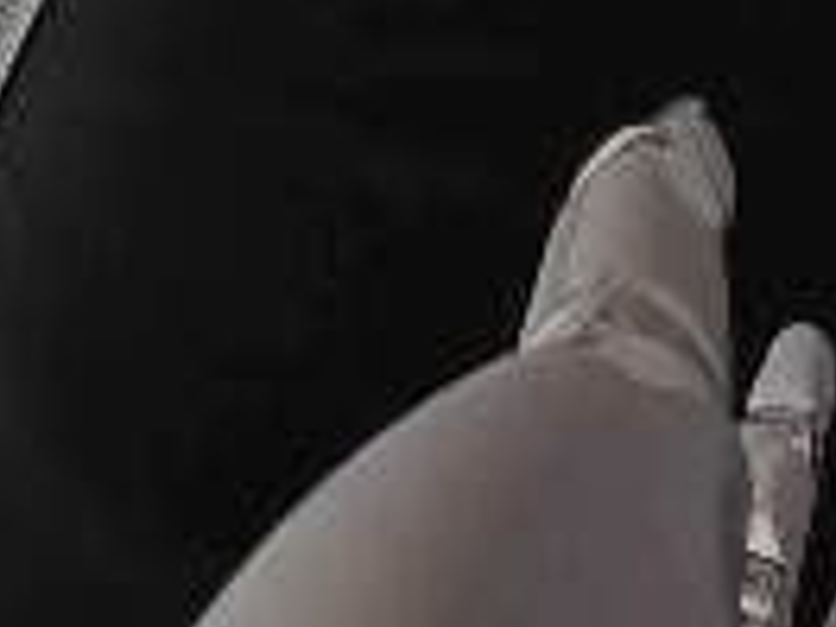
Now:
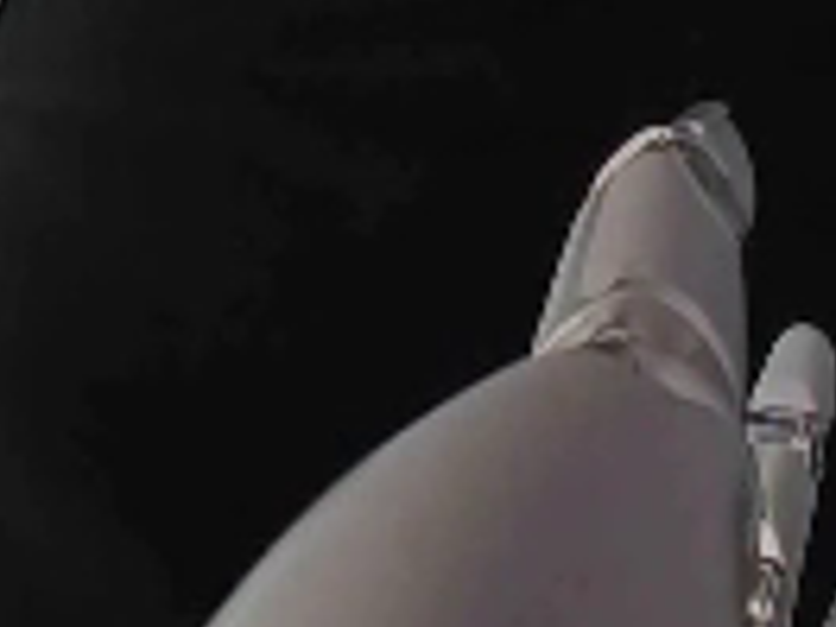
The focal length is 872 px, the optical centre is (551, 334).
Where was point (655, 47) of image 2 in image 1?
[703, 37]
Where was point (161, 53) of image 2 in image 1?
[201, 58]
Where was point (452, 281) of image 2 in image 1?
[505, 276]
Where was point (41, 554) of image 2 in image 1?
[93, 564]
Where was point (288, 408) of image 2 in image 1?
[341, 410]
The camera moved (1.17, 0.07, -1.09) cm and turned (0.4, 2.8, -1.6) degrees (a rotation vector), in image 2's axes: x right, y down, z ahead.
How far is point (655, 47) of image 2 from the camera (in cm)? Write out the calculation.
In image 1: (703, 37)
Lens distortion: too large to triangulate
Depth by eye: about 83.9 cm
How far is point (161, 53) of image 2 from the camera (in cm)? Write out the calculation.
In image 1: (201, 58)
Lens distortion: too large to triangulate
Depth by eye: about 109.2 cm
